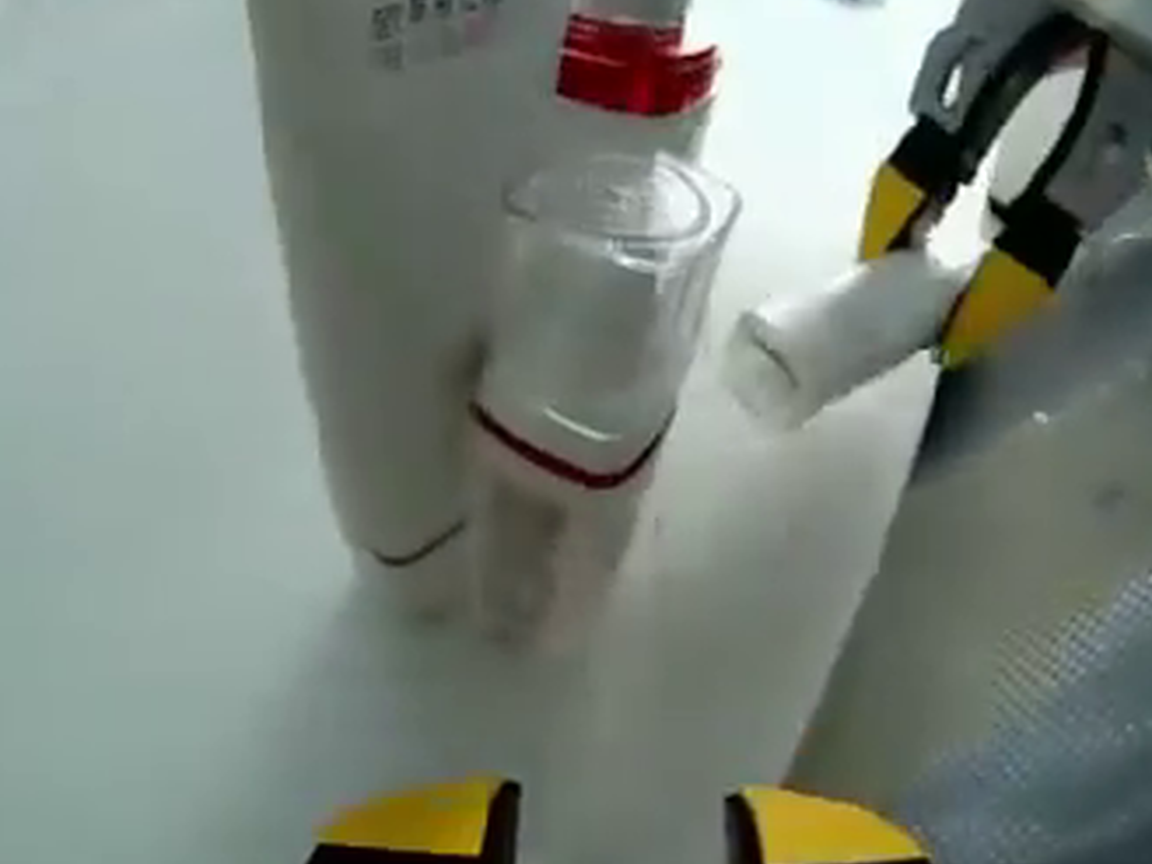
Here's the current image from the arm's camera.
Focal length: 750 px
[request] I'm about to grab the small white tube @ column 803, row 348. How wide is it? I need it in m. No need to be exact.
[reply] Looks like 0.03 meters.
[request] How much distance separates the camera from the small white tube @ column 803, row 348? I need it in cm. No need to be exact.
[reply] Looks like 19 centimeters.
